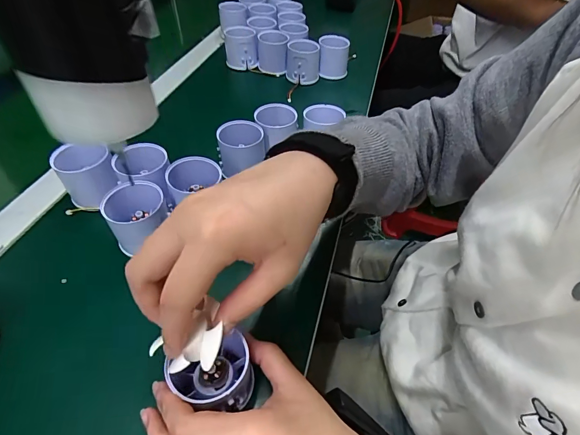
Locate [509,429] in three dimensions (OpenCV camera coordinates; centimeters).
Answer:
(14.2, 13.8, 21.0)

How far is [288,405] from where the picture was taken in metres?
0.211

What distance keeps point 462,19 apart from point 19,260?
1010mm

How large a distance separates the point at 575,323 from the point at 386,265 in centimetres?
35.8

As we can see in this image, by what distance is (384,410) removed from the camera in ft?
1.359

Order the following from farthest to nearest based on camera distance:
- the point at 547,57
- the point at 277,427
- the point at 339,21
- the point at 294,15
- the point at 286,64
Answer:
the point at 339,21, the point at 294,15, the point at 286,64, the point at 547,57, the point at 277,427

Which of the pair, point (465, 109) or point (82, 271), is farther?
point (82, 271)

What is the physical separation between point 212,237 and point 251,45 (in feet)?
1.669

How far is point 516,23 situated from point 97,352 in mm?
982

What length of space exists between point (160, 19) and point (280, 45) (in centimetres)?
93.2

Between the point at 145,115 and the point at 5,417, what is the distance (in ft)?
0.827

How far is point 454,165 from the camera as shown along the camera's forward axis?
287 millimetres

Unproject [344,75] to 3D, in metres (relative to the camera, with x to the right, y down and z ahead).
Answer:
(0.098, -0.247, 0.605)

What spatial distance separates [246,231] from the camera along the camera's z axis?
0.568 feet

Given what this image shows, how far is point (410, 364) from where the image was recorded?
1.307 ft

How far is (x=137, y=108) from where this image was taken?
0.180 meters

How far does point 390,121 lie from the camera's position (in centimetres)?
31.7

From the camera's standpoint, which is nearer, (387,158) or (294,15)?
(387,158)

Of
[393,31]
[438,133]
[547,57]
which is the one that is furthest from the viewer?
[393,31]

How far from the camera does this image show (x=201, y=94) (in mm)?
561

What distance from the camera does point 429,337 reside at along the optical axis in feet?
1.287

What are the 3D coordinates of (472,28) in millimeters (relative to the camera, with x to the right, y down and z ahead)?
(445, -456, 817)

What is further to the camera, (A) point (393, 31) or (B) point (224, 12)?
(A) point (393, 31)
